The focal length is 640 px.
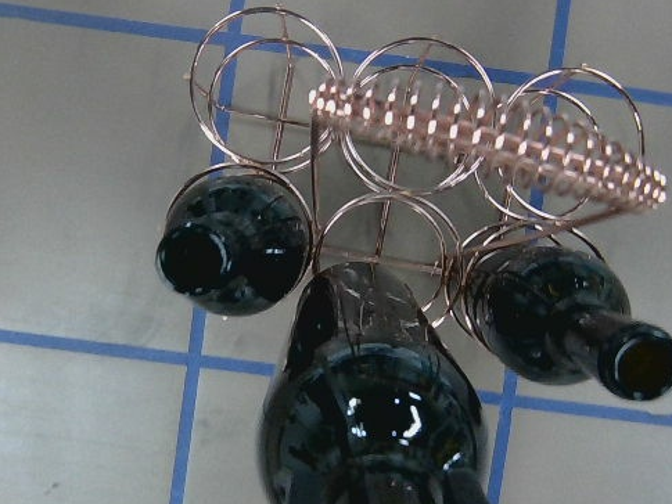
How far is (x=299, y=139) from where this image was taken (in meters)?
0.473

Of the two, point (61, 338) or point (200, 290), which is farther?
point (61, 338)

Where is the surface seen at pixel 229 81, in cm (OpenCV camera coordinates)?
(-7.8, -12.5, 47.1)

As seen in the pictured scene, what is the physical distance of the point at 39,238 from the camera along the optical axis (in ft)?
1.556

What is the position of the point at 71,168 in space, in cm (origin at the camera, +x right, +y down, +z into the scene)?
(-19.4, -6.1, 47.3)

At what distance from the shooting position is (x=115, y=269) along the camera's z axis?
0.475 metres

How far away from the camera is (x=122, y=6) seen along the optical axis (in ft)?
1.536

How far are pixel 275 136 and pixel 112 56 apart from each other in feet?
0.429

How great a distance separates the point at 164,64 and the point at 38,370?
0.246 meters

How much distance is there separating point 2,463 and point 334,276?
1.090 ft

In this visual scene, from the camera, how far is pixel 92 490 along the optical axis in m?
0.480

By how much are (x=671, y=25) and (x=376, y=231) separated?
0.862 feet

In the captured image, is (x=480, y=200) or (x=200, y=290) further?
(x=480, y=200)

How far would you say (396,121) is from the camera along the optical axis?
15.5cm

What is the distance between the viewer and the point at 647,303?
476mm

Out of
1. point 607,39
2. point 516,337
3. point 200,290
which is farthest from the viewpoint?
point 607,39

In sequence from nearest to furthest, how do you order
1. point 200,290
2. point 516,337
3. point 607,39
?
1. point 200,290
2. point 516,337
3. point 607,39

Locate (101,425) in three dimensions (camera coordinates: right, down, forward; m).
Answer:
(-0.176, 0.131, 0.479)

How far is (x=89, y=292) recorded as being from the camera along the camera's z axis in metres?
0.476

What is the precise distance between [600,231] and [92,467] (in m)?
0.420

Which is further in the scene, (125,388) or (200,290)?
(125,388)

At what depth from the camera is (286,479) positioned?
0.604 ft

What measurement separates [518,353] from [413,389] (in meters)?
0.148
